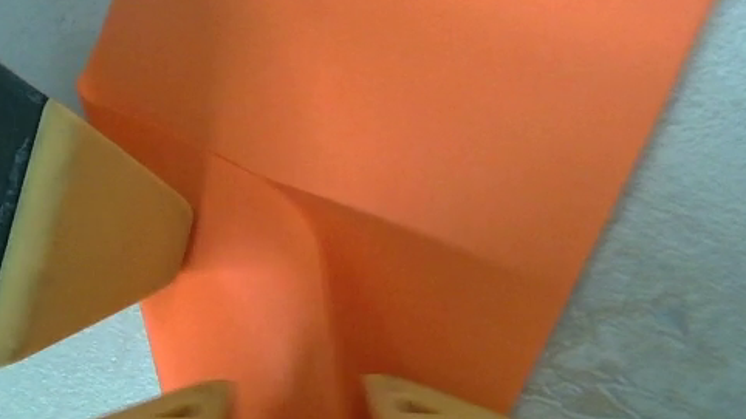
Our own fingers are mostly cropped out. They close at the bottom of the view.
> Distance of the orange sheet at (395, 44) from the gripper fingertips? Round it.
6 centimeters
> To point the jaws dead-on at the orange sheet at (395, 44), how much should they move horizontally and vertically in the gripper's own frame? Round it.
1 centimeter to the right, then 5 centimeters up
